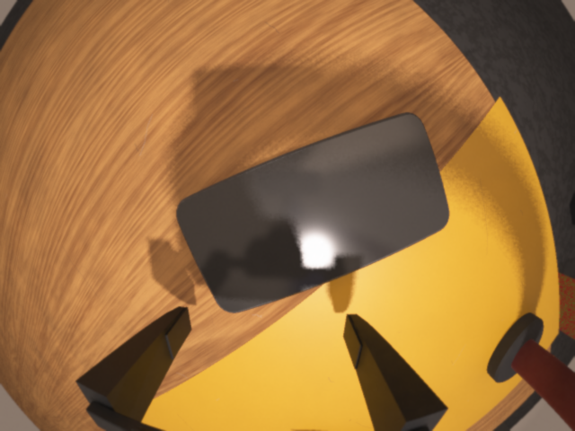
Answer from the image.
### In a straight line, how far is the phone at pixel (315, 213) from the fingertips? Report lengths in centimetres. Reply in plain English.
Close to 6.9 centimeters.

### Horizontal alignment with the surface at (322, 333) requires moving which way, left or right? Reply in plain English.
Right, I think.

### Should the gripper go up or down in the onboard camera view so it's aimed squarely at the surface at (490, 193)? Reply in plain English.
In the picture, up.

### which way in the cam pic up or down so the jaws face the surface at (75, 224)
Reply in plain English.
Should be up.

